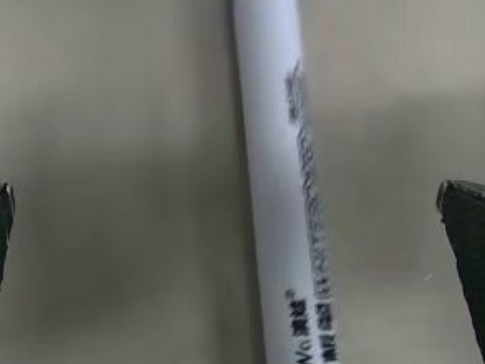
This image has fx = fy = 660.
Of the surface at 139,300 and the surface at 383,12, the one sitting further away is the surface at 383,12.
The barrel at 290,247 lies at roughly 4.9 inches from the camera.
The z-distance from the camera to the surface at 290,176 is 4.9 inches.
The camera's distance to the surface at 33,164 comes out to 4.8 inches.
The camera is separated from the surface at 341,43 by 5.5 inches.
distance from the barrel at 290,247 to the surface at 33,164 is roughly 2.0 inches
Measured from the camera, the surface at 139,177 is 5.0 inches away.
